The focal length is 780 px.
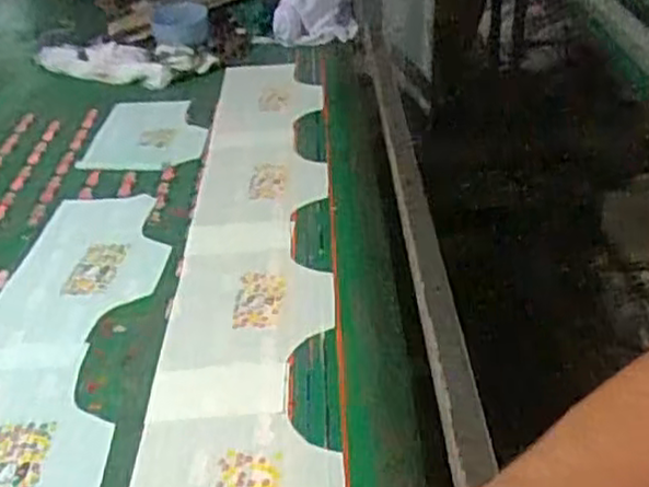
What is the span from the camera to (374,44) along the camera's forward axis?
1559mm

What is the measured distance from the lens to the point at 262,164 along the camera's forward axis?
106.8 cm

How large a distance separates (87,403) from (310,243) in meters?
0.312

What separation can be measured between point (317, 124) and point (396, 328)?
455mm

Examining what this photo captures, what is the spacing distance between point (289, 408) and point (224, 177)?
1.415ft

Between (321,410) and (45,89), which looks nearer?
(321,410)

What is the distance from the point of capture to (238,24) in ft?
5.149

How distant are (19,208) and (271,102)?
0.454 m

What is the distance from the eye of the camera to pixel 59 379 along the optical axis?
745 millimetres

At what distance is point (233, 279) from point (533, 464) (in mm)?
544

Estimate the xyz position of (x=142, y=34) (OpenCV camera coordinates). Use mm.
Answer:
(-354, -409, 1567)

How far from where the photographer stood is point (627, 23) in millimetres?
1492

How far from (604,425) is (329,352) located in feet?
1.367

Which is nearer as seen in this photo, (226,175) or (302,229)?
(302,229)

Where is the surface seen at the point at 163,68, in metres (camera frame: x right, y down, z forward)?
(-0.287, -0.314, 1.430)

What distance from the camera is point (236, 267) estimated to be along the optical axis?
2.941 feet

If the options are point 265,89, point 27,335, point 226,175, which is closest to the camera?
point 27,335

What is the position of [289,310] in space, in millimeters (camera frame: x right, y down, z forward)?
(-35, 69, 807)

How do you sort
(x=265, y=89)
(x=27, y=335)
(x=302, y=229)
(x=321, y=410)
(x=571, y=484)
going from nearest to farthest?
(x=571, y=484), (x=321, y=410), (x=27, y=335), (x=302, y=229), (x=265, y=89)

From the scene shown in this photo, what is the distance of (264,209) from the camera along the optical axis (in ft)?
3.278

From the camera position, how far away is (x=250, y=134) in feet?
3.748

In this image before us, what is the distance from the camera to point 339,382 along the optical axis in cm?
73.6

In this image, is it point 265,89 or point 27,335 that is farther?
point 265,89
